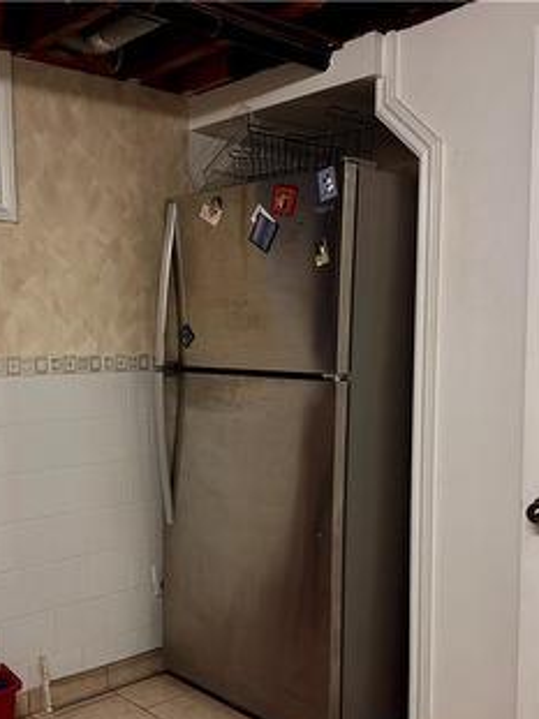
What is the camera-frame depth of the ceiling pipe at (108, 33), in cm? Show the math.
Edge pixels: (74, 51), (159, 17)
Physical size parallel to the image plane ≈ 28.5 cm
Apparent size = √((159 - 74)² + (51 - 17)²) = 92 px
Focal length ≈ 810 px
Depth = focal length × physical size / apparent size = 810 × 28.5 / 92 = 250.9 cm
